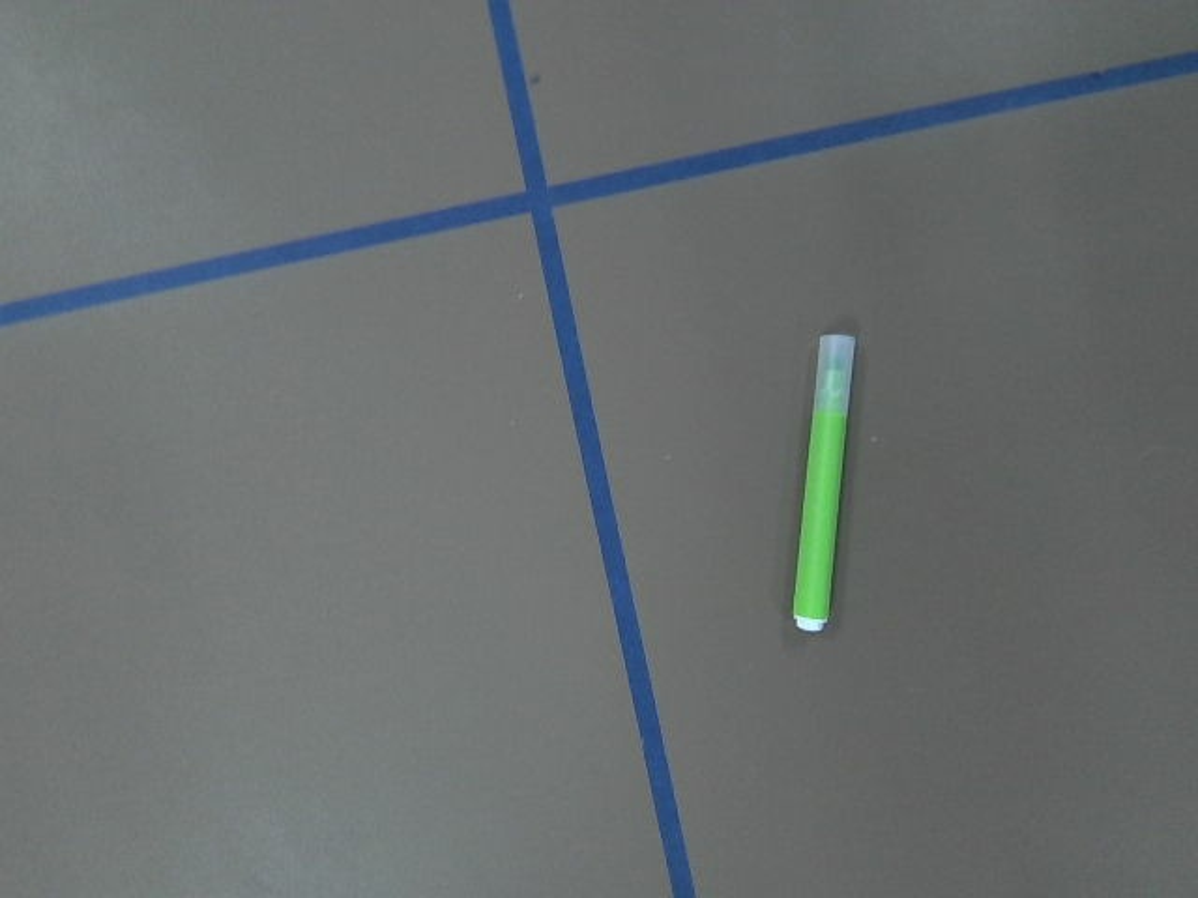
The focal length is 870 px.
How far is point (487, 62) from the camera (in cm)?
40.9
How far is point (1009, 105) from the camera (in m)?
0.41
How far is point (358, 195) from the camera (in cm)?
40.9
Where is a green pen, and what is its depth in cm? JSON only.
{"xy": [833, 369], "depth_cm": 39.5}
